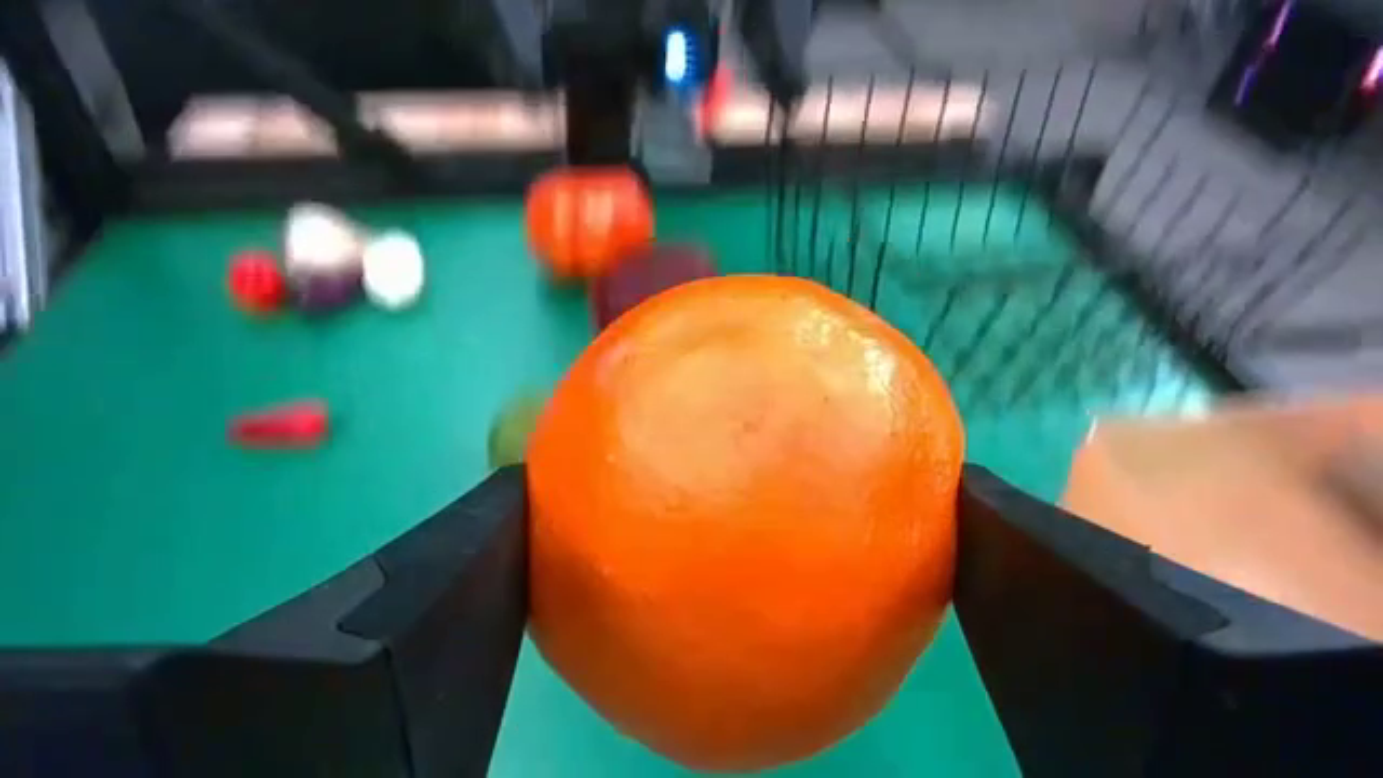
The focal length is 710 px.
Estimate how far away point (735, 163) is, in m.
0.574
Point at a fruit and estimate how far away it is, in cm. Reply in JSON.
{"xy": [744, 433], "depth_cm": 8.6}
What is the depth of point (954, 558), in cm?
9.6
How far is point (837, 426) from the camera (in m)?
0.087
